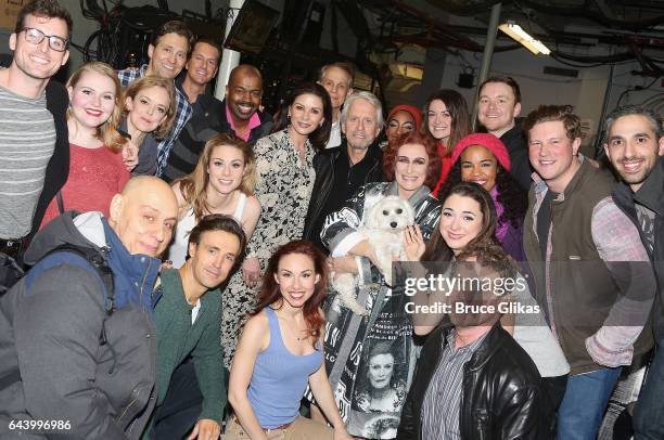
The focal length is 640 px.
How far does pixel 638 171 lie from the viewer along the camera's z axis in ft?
10.3

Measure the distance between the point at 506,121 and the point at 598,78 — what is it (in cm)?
1245

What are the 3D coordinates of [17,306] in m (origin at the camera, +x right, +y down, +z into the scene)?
(-1.01, 0.28, 2.04)

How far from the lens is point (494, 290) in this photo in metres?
2.80

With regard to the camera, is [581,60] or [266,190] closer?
[266,190]

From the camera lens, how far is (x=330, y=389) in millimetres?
3559

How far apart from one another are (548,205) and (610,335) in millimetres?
749

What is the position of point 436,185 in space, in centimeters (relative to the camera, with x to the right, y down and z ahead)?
(65, -21, 394)

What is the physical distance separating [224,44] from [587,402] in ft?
16.7

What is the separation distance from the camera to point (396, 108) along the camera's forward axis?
4.92 meters

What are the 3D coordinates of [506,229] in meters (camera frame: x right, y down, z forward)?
(0.98, 0.05, 3.58)

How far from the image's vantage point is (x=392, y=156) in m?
3.84

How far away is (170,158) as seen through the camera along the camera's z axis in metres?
4.59

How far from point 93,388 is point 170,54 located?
3.34m

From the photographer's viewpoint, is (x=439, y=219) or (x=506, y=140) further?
(x=506, y=140)

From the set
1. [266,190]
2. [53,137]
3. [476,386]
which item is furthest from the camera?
[266,190]

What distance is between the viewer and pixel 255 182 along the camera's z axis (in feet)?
13.6

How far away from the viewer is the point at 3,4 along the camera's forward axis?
6496 mm

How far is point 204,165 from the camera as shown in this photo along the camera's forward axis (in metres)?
3.96

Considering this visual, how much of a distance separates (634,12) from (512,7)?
2556mm

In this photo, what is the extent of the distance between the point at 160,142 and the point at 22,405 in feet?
8.83

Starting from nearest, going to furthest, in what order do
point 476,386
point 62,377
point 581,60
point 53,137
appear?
point 62,377, point 476,386, point 53,137, point 581,60

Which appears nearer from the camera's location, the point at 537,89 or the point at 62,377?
the point at 62,377
